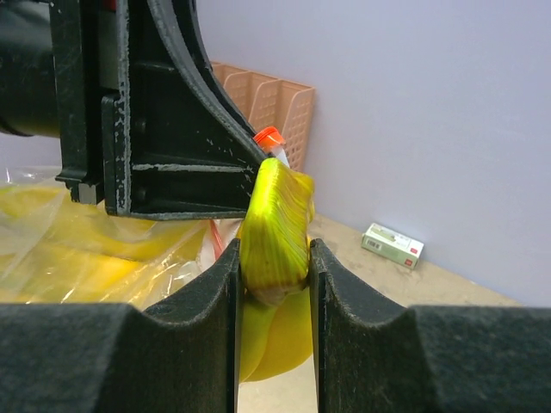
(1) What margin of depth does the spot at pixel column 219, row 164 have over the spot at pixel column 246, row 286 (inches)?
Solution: 1.3 inches farther.
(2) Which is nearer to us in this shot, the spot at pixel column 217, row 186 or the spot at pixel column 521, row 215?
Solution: The spot at pixel column 217, row 186 is closer.
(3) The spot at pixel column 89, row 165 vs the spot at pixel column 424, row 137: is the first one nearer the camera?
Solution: yes
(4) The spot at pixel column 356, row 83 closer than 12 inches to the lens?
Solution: no
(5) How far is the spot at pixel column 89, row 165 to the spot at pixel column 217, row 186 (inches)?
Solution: Best guess: 2.1 inches.
